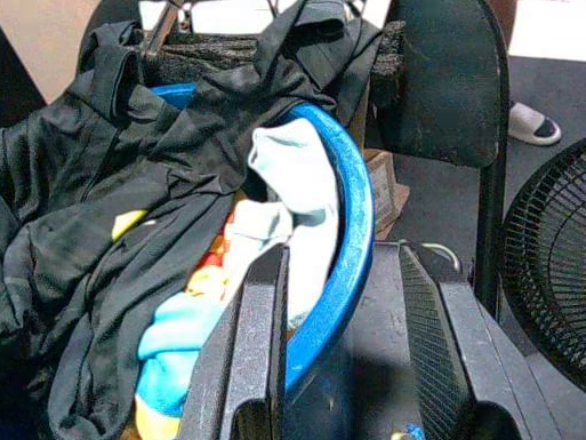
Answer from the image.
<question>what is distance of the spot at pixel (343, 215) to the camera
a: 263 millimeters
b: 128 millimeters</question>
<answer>a</answer>
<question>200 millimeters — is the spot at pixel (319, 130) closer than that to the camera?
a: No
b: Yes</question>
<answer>a</answer>
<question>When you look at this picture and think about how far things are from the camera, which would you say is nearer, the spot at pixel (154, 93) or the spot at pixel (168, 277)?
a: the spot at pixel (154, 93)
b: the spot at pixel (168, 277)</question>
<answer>b</answer>
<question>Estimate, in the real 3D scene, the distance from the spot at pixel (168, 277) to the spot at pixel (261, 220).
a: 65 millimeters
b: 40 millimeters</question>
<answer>a</answer>
